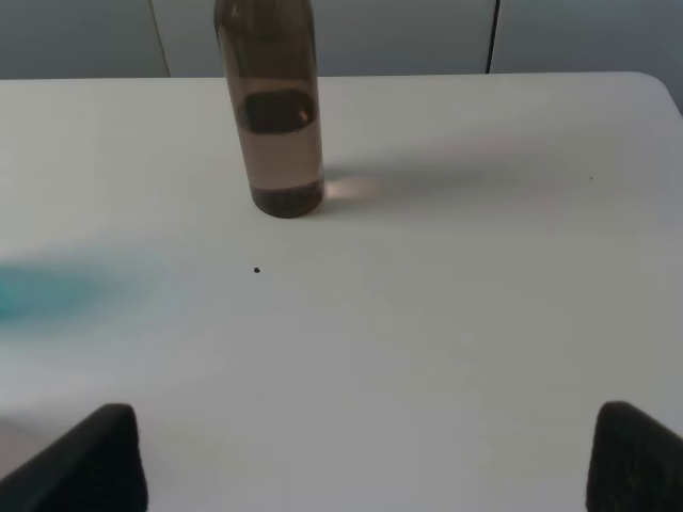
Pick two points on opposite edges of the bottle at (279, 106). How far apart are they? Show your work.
Actual size ≈ 6.1 cm
Edge pixels: (233, 110), (318, 104)
Size in the image = sqrt((318 - 233)^2 + (110 - 104)^2) = 85 px
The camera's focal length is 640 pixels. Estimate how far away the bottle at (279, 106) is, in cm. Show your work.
Distance from the camera = focal length * actual size / size in the image = 640 * 6.1 / 85 = 45.9 cm
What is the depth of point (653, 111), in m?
0.584
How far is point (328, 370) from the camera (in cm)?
42.0
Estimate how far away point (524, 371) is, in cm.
41.2
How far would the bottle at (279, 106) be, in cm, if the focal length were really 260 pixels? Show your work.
Distance from the camera = focal length * actual size / size in the image = 260 * 6.1 / 85 = 18.7 cm
